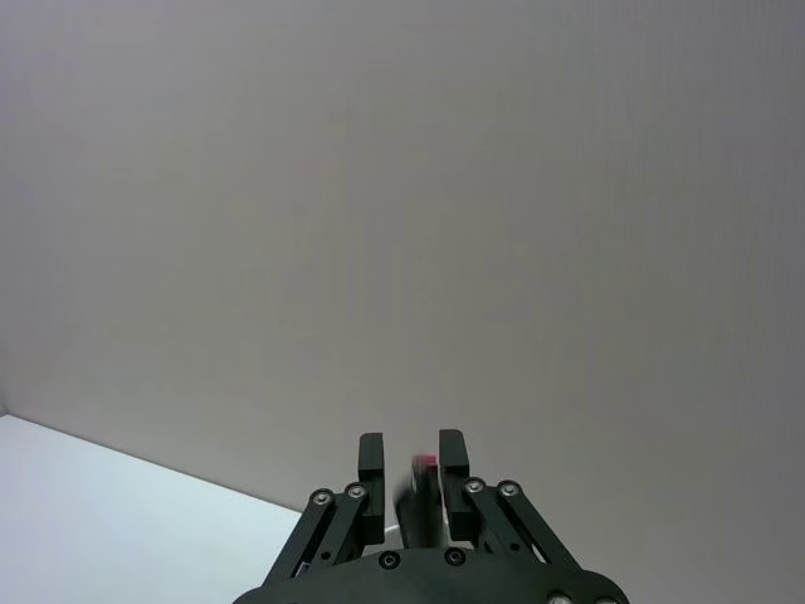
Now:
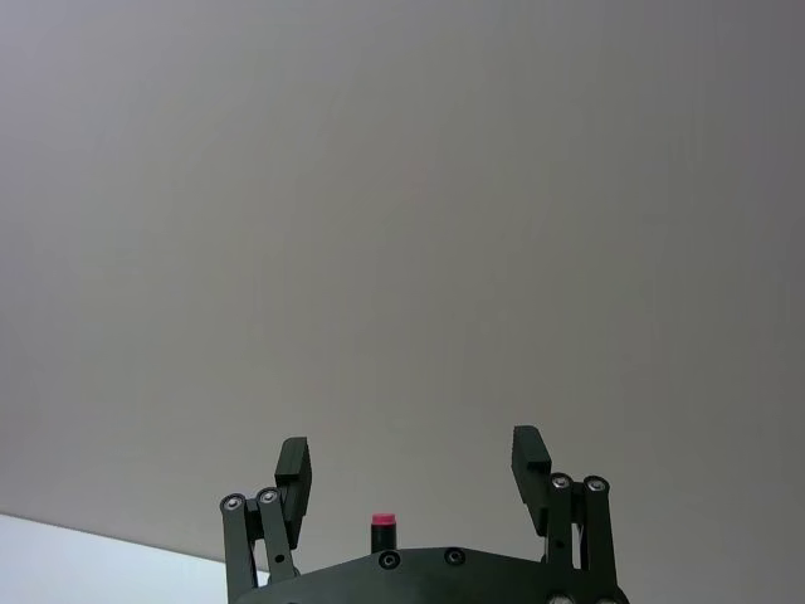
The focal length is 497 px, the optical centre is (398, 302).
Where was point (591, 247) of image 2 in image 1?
[723, 180]
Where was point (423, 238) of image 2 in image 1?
[515, 161]
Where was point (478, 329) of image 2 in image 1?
[565, 270]
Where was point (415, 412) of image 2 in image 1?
[478, 359]
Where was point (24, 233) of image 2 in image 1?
[80, 138]
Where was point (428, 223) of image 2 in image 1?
[524, 143]
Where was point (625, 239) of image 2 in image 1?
[769, 172]
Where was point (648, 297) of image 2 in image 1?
[785, 245]
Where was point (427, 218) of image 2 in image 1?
[523, 137]
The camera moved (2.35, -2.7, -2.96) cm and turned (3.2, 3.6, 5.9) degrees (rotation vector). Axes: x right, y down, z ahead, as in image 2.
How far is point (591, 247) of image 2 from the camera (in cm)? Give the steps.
Match in image 1: (723, 180)
Lens distortion: small
With the camera's turn undone = (723, 180) rotated by (-3.2, -3.6, -5.9) degrees = (664, 184)
Parallax in x = 664 - 591 = 73 px
Pixels from centre = 664 - 398 = 266 px
Depth = (focal length * move right - pixels from centre * move ahead) / parallax = (497 * 2.35 - 266 * (-2.96)) / 73 = (1167.95 - (-787.36)) / 73 = 1955.31 / 73 = 26.8 cm
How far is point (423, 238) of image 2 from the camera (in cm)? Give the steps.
Match in image 1: (515, 161)
Lens distortion: small
With the camera's turn undone = (515, 161) rotated by (-3.2, -3.6, -5.9) degrees = (468, 183)
Parallax in y = 183 - 238 = -55 px
Pixels from centre = 183 - 302 = -119 px
Depth = (focal length * move down - pixels from centre * move ahead) / parallax = (497 * (-2.7) - (-119) * (-2.96)) / (-55) = (-1341.9 - 352.24) / (-55) = -1694.14 / (-55) = 30.8 cm
